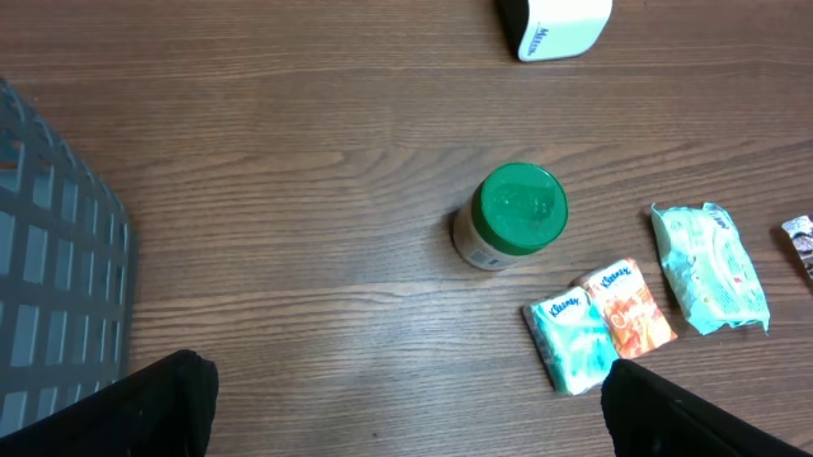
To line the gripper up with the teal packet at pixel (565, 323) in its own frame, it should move 126 millimeters to the right and 139 millimeters down.
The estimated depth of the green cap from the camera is 292 millimeters.
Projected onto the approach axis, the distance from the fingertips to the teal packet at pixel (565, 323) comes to 191 millimeters.
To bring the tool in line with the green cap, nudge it right.
